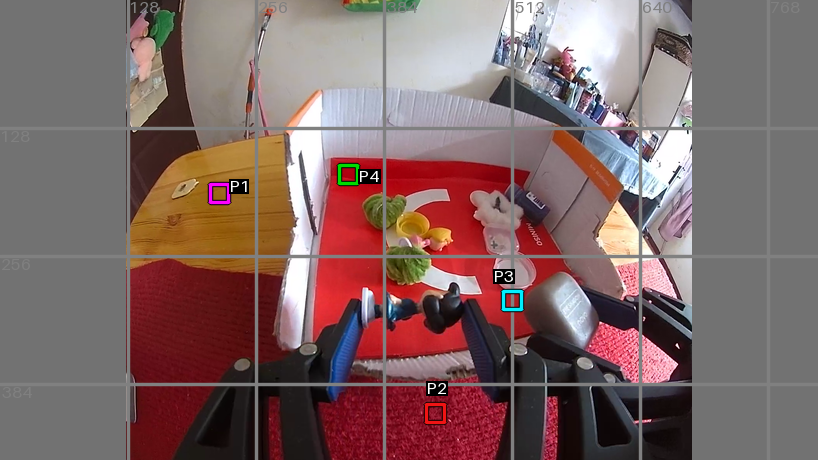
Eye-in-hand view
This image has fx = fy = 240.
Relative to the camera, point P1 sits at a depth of 237 mm.
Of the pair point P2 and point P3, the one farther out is point P3.
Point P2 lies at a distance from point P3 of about 112 mm.
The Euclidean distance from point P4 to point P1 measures 183 mm.
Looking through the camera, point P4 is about 259 mm away.
